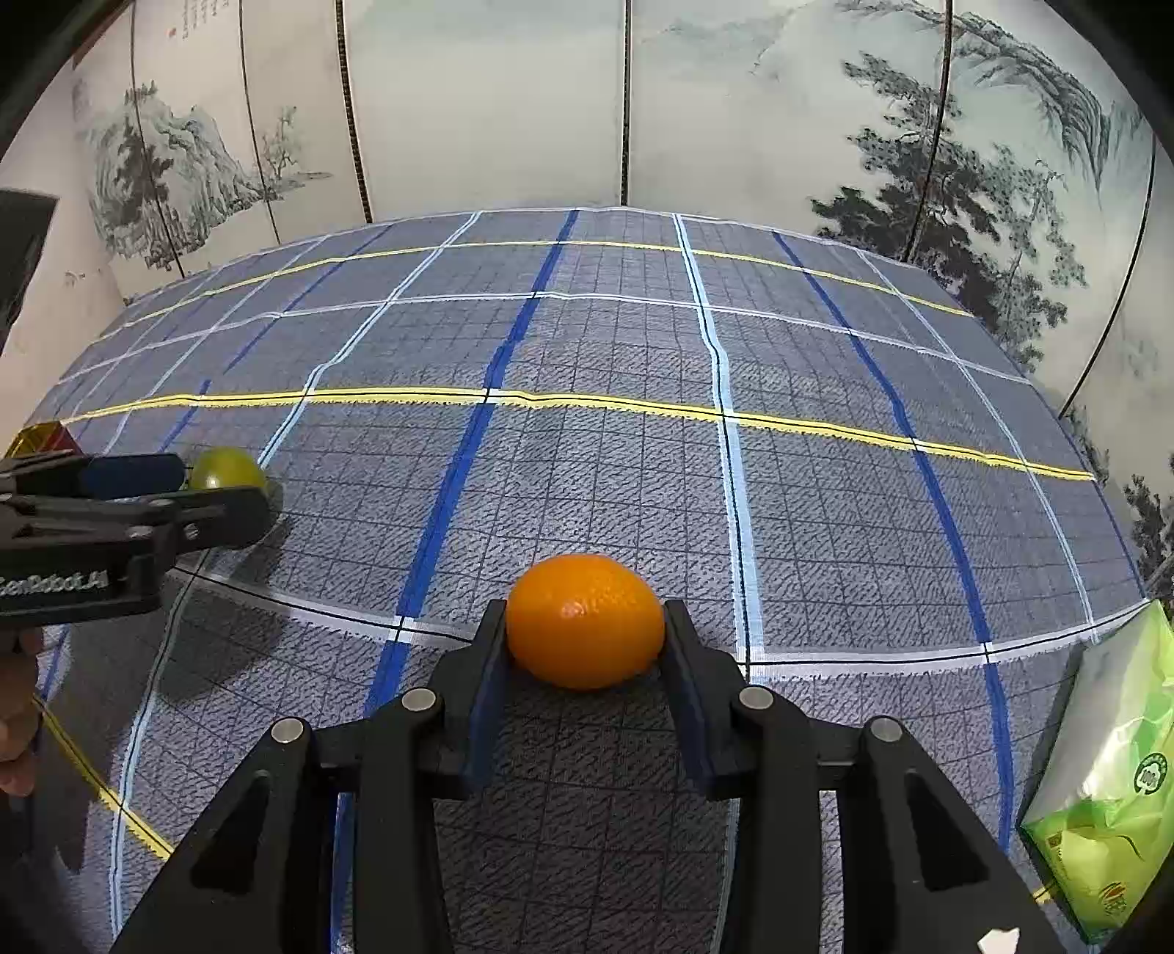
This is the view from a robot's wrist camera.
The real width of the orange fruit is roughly 37 mm.
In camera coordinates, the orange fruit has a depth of 96 mm.
